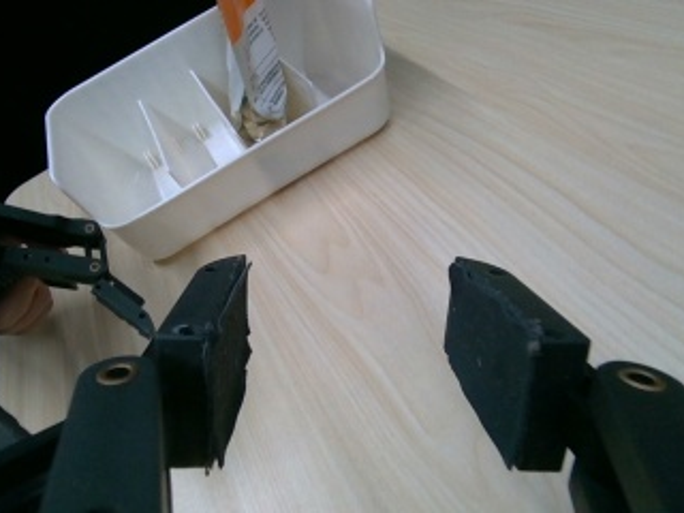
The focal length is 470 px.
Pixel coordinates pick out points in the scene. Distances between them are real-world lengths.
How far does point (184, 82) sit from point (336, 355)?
273mm

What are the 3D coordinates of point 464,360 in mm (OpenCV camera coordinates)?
(25, 21, 97)

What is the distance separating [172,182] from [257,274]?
151 mm

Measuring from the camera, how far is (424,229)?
0.933 feet

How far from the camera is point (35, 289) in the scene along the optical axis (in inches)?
10.39

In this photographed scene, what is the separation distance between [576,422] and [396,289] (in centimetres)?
19.1

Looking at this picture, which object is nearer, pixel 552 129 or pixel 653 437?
pixel 653 437

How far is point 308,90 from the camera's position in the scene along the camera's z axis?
0.331 m

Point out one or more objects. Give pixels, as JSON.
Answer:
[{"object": "orange-and-white pouch", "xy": [253, 54]}]

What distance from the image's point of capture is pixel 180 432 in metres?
0.072

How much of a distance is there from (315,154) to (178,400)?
0.275m

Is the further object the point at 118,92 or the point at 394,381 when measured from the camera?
the point at 118,92

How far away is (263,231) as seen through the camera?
1.061ft

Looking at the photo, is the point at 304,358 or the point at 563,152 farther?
the point at 563,152

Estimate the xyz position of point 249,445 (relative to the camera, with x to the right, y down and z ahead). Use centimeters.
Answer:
(-4.7, 9.5, 23.1)

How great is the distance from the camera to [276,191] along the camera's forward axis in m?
0.345

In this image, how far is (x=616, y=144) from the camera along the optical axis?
0.927 feet

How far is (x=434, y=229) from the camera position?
0.924 ft
